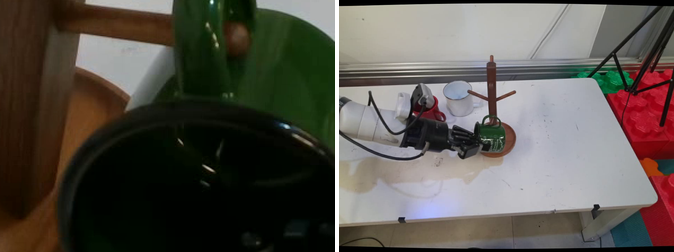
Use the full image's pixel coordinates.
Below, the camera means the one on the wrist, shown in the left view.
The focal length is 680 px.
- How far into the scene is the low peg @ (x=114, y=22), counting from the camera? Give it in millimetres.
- 209 millimetres
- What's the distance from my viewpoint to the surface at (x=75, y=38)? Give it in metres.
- 0.240 metres
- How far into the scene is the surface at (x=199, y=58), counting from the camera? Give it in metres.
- 0.148 metres
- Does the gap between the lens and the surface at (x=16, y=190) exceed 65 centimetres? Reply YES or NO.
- NO
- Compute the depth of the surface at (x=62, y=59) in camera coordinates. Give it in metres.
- 0.240 metres
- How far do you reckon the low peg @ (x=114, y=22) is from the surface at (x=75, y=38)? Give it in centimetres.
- 3.5 centimetres
